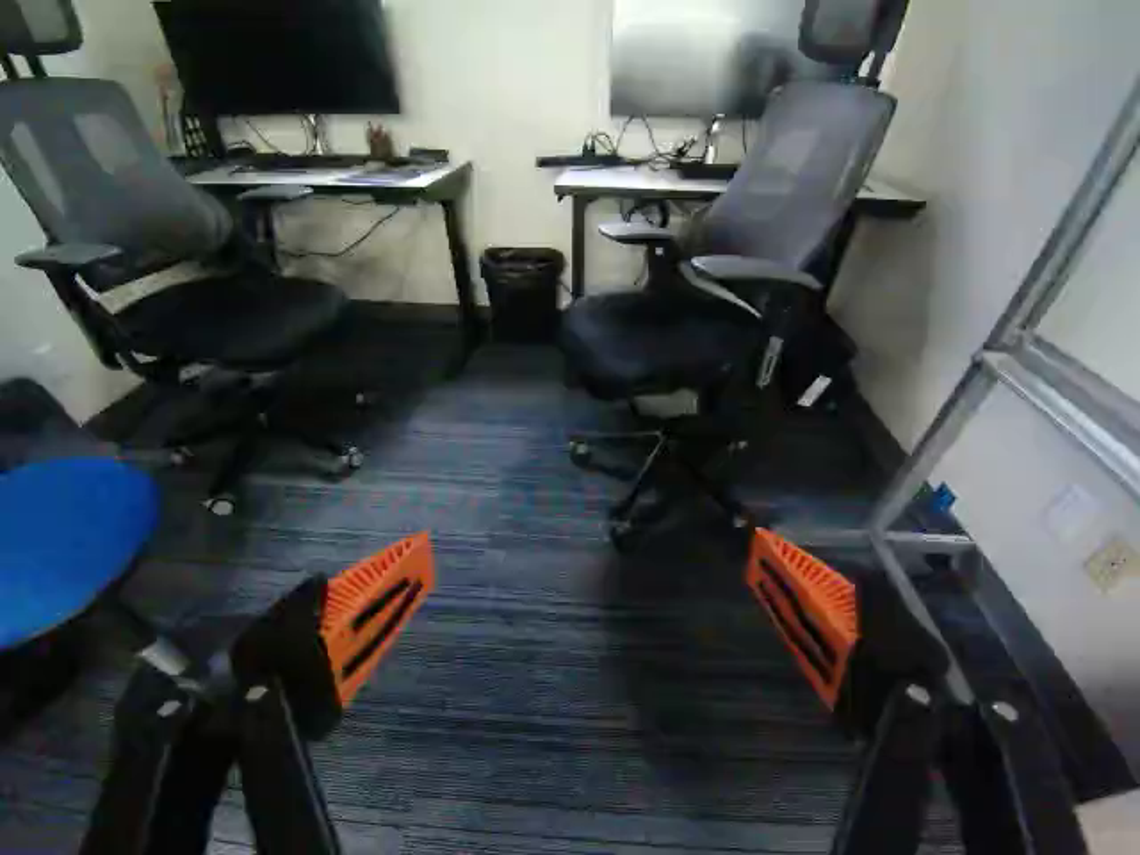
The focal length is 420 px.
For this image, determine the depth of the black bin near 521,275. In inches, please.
~76.2 in
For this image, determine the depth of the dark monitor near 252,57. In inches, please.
~58.2 in
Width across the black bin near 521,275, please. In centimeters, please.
~32.1 cm
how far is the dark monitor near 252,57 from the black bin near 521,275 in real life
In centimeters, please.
~119.7 cm
